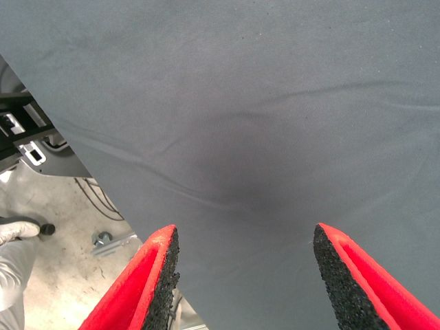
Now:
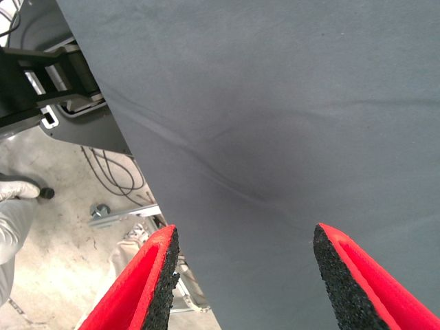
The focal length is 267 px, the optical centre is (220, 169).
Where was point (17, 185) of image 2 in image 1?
[16, 226]
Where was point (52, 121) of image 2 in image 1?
[39, 157]
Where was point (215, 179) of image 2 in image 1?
[175, 190]
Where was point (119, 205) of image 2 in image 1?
[120, 231]
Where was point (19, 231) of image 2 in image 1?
[21, 272]
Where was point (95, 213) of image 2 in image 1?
[98, 242]
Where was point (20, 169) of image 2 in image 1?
[18, 209]
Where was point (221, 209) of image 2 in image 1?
[187, 218]
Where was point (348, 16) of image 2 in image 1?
[261, 18]
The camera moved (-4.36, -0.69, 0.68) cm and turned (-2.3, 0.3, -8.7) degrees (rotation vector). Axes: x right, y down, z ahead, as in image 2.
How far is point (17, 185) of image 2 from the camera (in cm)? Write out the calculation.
Same point in image 1: (16, 226)
Lens distortion: small
With the camera's turn undone = (16, 226) rotated by (2.3, -0.3, 8.7) degrees = (9, 184)
Shift in x = 9 - 17 = -8 px, too small to triangulate
Estimated depth: about 135.6 cm
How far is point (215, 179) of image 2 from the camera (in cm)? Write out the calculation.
Same point in image 1: (175, 190)
Lens distortion: small
With the camera's turn undone = (175, 190) rotated by (2.3, -0.3, 8.7) degrees = (172, 172)
Shift in x = 172 - 215 = -43 px
Pixels from centre = 172 - 220 = -48 px
Depth = (focal length * move right - pixels from centre * move ahead) / shift = (267 * (-4.36) - (-48) * 0.68) / (-43) = (-1164.12 - (-32.64)) / (-43) = -1131.48 / (-43) = 26.3 cm
